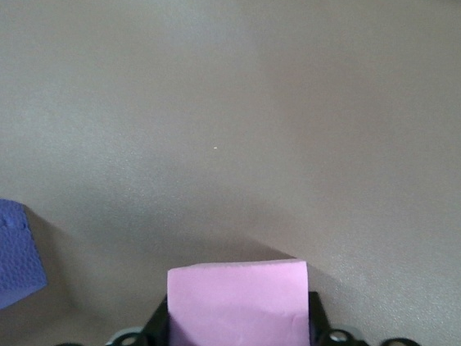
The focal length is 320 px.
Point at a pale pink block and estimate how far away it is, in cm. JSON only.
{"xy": [239, 314], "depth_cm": 13.2}
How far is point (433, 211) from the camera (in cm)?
18.5
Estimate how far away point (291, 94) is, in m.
0.207
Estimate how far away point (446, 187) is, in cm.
18.7
